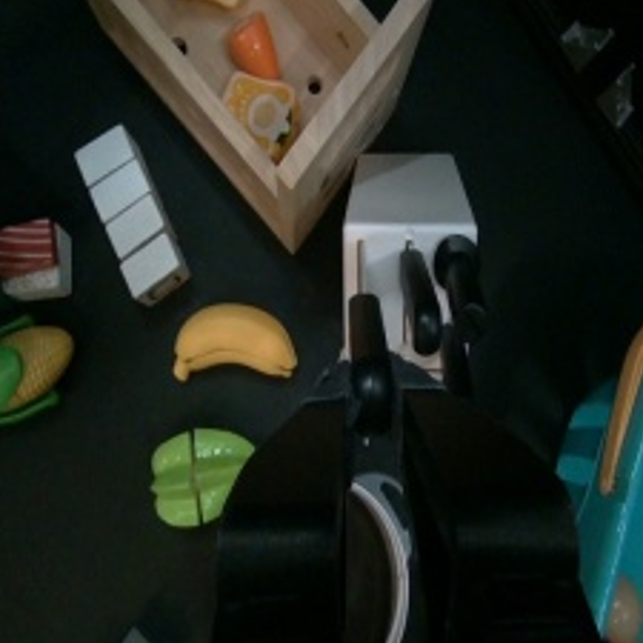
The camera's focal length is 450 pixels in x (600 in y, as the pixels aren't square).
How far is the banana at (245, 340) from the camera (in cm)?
32.5
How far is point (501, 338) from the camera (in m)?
0.379
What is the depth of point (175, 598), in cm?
33.5
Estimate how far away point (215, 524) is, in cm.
34.2
